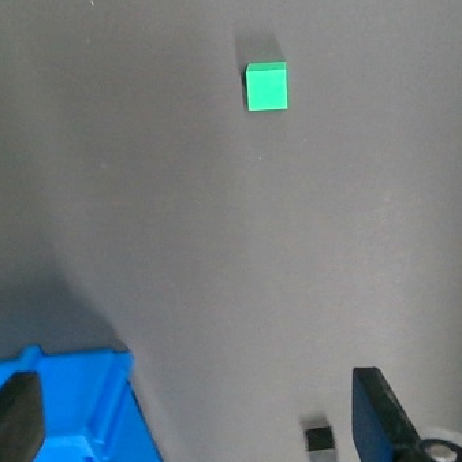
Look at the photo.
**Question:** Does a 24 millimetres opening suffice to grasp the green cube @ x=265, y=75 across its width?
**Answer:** no

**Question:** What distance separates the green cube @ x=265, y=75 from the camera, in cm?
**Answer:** From the viewpoint of this photo, the green cube @ x=265, y=75 is 46.0 centimetres away.

